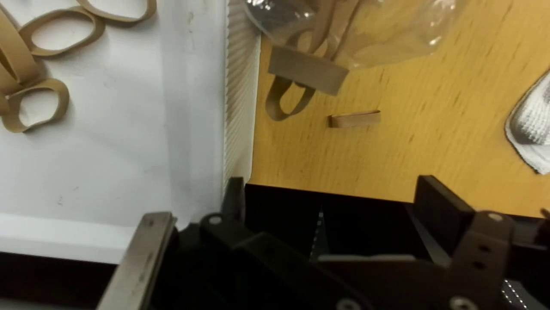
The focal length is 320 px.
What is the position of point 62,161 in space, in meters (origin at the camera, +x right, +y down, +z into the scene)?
(-0.167, 0.005, 0.247)

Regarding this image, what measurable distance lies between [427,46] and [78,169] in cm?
33.2

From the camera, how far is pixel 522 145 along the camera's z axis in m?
0.381

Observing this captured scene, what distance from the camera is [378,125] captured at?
0.378 meters

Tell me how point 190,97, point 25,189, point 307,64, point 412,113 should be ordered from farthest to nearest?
1. point 412,113
2. point 25,189
3. point 190,97
4. point 307,64

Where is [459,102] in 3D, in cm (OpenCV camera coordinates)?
(21.1, -6.1, 36.0)

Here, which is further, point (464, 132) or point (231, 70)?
point (464, 132)

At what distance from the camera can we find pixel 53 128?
0.770 feet

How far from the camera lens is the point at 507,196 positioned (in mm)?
419

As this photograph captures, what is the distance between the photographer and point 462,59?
338 mm

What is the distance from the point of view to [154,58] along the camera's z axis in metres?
0.206

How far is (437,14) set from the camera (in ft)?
0.960

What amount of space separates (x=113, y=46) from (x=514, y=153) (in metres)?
0.446

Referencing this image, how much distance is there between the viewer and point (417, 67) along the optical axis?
13.58 inches

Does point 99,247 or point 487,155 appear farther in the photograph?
point 487,155

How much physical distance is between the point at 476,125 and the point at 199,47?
336 millimetres

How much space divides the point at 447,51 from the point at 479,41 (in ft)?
0.103

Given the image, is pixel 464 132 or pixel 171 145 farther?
pixel 464 132

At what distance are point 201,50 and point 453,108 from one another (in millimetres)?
302

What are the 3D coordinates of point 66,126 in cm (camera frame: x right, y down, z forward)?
(-15.4, -2.2, 23.3)

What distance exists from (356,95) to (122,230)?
0.911 feet

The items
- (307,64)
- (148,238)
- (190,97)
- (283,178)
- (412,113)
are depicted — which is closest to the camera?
(148,238)

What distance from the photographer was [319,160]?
40.5 cm
